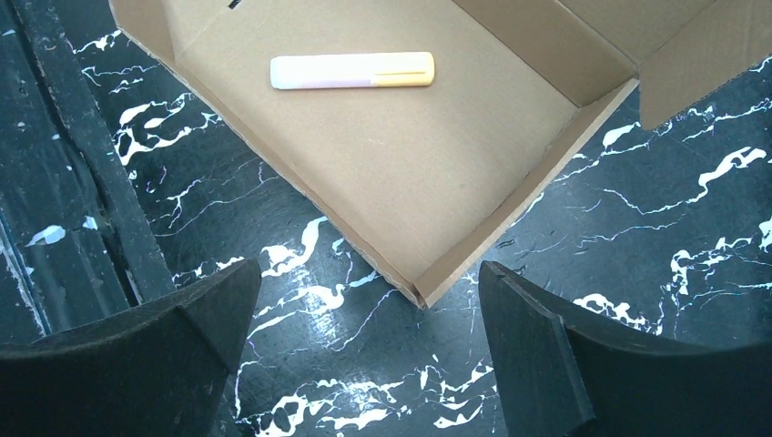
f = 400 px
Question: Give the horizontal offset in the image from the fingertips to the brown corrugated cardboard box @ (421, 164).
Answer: Right by 3.5 cm

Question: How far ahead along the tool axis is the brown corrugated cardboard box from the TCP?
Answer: About 13.4 cm

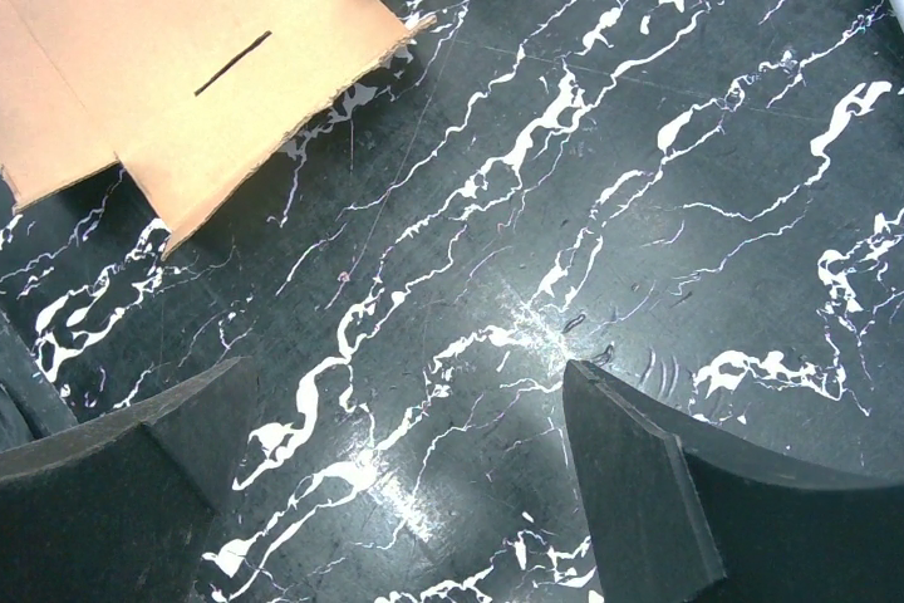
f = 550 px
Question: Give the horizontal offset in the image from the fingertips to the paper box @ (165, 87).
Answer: Left by 15.5 cm

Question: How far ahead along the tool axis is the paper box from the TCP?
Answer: About 23.8 cm

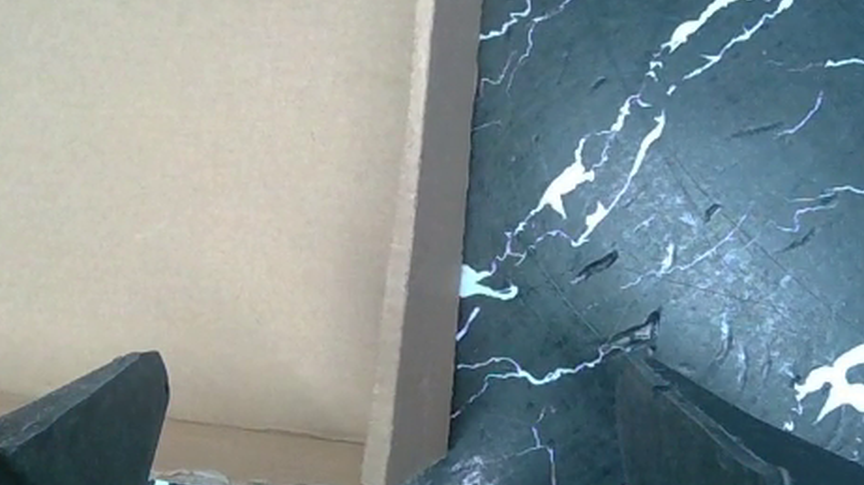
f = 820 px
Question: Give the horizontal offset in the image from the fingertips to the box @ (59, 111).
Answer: Left by 11.4 cm

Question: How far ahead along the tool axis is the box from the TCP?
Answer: About 13.6 cm

